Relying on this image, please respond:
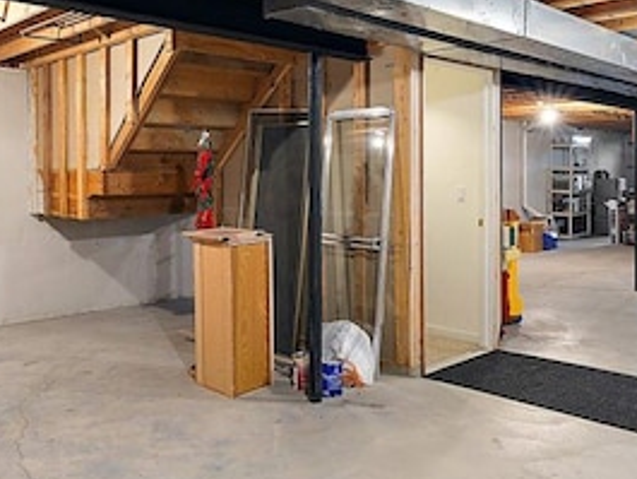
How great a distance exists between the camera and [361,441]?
3297 mm

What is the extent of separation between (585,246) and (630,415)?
7.74 meters

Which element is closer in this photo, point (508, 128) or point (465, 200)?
point (465, 200)

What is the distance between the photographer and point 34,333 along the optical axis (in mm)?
5571

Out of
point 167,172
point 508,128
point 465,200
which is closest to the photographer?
point 465,200

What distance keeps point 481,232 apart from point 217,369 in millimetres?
1997

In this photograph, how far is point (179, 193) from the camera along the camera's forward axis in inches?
239

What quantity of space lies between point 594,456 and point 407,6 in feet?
6.98

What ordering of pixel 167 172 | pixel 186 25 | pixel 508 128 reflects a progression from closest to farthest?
pixel 186 25, pixel 167 172, pixel 508 128

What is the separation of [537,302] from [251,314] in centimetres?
366

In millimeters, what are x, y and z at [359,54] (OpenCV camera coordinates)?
(249, -1108, 3973)

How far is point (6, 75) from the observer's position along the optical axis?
19.0ft

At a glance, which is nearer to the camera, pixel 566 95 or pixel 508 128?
pixel 566 95

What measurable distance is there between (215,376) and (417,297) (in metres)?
1.31

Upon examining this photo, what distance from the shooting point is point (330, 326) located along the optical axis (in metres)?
4.31

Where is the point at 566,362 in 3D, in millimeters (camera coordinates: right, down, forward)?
(1659, 800, 4570)

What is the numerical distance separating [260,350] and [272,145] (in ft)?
4.78

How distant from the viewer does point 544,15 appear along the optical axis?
3.46m

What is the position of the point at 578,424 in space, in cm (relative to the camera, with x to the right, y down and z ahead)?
(131, 91, 346)

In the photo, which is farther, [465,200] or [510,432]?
[465,200]

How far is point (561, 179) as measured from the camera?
11654mm

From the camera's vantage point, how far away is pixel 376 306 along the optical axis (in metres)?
4.34

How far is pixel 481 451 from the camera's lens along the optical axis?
3.16 m
